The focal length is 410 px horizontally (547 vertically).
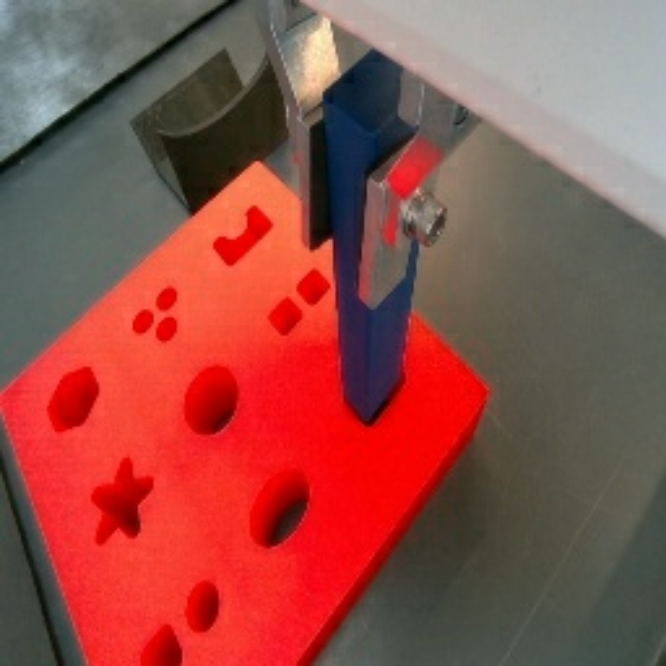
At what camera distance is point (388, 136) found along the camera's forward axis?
0.117m

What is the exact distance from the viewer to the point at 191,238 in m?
0.311

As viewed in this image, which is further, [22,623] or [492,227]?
[492,227]

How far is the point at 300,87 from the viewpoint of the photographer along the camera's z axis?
12.3 cm

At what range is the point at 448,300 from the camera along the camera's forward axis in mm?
321

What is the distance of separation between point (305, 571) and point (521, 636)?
0.127m

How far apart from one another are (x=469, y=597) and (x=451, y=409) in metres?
0.085

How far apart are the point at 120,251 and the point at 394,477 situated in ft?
1.013

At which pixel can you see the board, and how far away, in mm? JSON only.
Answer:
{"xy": [157, 498], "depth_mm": 232}

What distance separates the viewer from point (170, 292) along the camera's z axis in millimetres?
296

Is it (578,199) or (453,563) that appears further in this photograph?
(578,199)

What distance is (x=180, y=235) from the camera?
0.314m

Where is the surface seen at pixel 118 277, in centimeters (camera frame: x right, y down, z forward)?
(-19.1, -4.1, 37.4)

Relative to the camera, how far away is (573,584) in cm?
23.4

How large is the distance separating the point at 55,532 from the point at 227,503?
0.101 m

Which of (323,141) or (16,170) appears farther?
(16,170)

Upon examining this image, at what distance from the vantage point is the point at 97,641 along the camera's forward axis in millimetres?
206

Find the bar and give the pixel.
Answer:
(362, 316)

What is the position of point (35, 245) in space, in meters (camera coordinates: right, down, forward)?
(-0.291, -0.068, 0.404)
